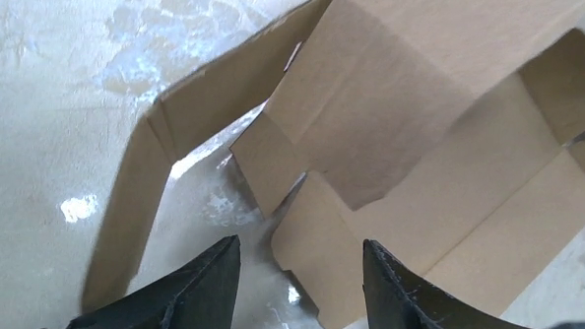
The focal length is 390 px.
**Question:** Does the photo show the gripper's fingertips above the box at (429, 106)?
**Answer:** No.

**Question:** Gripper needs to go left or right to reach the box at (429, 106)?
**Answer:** Right.

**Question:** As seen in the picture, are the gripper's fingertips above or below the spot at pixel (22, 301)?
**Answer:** Above.

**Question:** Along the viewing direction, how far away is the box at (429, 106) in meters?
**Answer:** 0.087 metres.

